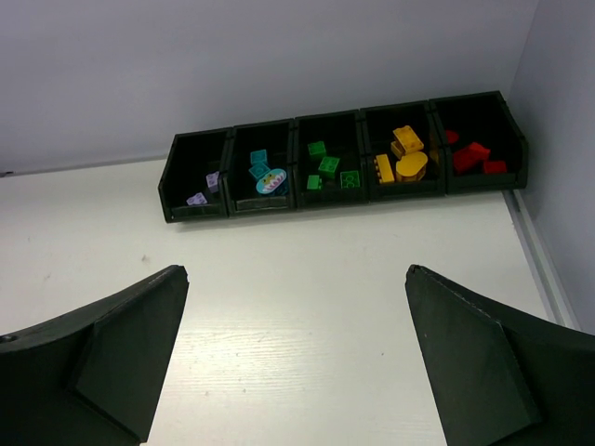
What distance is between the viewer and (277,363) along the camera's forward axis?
50.1cm

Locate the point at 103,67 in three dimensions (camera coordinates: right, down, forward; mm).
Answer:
(-350, -283, 666)

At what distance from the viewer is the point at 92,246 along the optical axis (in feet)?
2.282

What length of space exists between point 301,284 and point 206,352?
170mm

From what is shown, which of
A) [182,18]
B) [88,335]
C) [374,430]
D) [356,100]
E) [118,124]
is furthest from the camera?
[118,124]

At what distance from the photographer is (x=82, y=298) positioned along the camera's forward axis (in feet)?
2.062

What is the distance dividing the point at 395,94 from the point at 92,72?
56.7cm

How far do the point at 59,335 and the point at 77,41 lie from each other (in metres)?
0.723

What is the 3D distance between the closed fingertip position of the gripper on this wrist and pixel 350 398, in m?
0.376

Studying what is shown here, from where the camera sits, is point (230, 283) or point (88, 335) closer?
point (88, 335)

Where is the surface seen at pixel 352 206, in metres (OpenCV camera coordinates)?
(0.101, -0.026, 0.637)

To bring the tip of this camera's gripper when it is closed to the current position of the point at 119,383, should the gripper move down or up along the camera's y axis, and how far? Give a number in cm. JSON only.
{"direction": "down", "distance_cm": 2.2}

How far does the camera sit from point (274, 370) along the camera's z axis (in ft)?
1.629

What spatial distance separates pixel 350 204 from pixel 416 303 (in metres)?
0.511

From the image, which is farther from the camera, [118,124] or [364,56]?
[118,124]

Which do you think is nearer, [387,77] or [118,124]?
[387,77]

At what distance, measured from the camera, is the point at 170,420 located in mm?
483

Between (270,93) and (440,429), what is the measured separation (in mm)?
596

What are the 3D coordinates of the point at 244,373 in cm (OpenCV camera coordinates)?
(-6.8, 20.8, 50.1)

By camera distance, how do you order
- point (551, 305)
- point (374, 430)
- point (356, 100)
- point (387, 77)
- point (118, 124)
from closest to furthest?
point (374, 430), point (551, 305), point (387, 77), point (356, 100), point (118, 124)

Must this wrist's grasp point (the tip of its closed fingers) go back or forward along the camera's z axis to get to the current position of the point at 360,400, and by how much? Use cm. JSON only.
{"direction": "forward", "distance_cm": 30.5}

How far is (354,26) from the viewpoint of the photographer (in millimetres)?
587

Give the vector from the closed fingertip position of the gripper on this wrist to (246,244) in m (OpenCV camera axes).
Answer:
(-0.081, 0.019, 0.481)

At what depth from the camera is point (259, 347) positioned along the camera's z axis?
1.702 ft

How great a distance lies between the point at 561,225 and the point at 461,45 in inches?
12.83

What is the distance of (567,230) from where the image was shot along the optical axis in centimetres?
50.3

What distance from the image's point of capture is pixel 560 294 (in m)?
0.494
